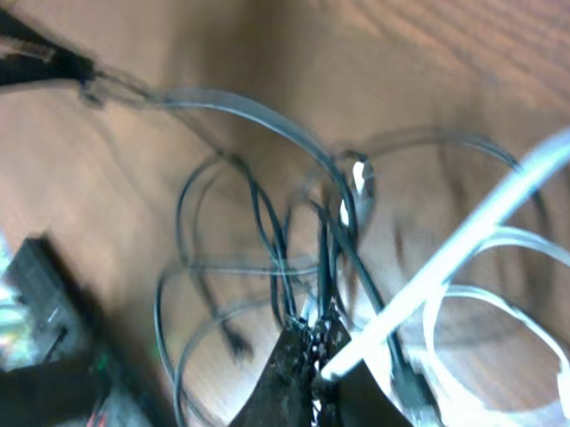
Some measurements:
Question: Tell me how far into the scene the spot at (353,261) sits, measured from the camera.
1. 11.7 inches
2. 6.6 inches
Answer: 1

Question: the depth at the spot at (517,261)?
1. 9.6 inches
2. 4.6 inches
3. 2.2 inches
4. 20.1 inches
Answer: 1

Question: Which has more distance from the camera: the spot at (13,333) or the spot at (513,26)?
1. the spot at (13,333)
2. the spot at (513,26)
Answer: 1

